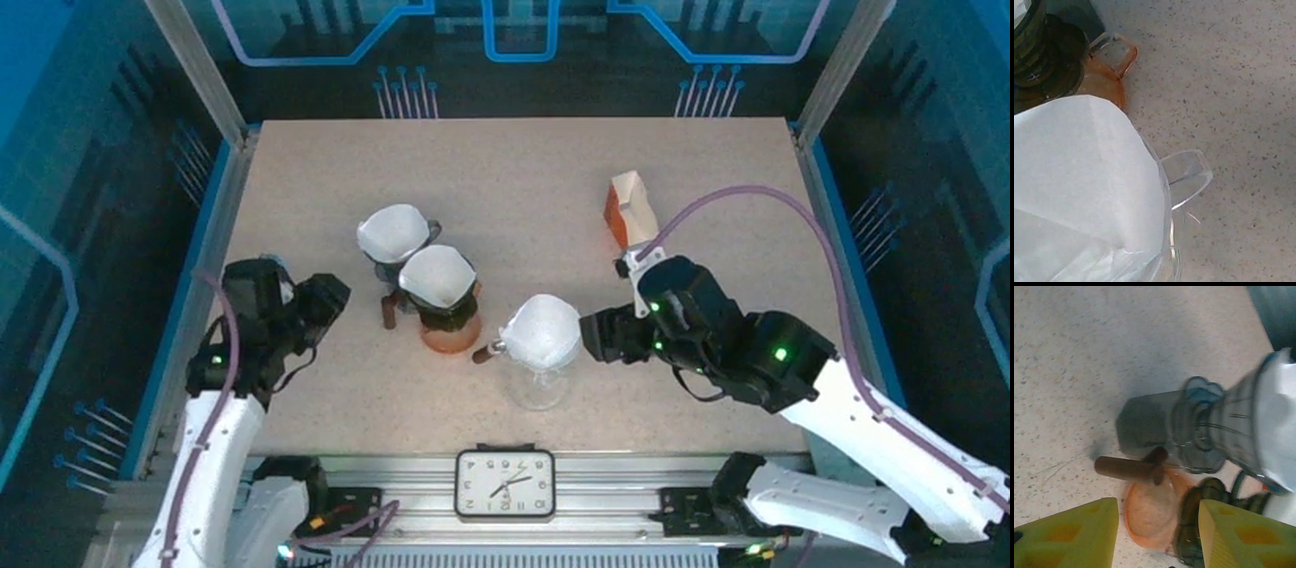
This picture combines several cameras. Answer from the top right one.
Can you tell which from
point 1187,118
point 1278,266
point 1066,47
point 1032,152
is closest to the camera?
point 1032,152

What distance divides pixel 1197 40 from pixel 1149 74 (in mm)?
62

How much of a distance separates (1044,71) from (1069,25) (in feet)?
0.151

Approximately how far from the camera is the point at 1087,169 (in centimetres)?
19.3

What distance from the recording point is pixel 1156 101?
40.4cm

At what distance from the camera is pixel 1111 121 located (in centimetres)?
18.0

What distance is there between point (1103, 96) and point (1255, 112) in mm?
151

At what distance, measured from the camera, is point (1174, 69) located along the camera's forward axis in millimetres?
412

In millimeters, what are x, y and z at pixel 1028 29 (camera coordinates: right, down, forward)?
(-79, -71, 263)

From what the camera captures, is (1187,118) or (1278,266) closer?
(1278,266)

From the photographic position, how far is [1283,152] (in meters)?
0.348

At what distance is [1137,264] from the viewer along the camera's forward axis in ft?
0.516

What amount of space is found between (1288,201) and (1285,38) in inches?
6.52

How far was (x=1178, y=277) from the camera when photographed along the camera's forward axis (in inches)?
13.07

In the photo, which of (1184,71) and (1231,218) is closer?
(1231,218)

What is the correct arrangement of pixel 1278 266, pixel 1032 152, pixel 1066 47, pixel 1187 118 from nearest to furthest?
1. pixel 1032 152
2. pixel 1278 266
3. pixel 1066 47
4. pixel 1187 118

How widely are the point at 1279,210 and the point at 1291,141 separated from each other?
0.064 m

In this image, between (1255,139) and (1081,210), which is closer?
(1081,210)

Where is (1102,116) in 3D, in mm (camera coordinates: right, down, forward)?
(-23, -11, 182)

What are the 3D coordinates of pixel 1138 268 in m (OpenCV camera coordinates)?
(-0.006, 0.051, 0.157)

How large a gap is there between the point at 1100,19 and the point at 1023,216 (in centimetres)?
31.7

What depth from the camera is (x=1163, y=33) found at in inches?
17.08

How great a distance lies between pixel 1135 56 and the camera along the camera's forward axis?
0.423m
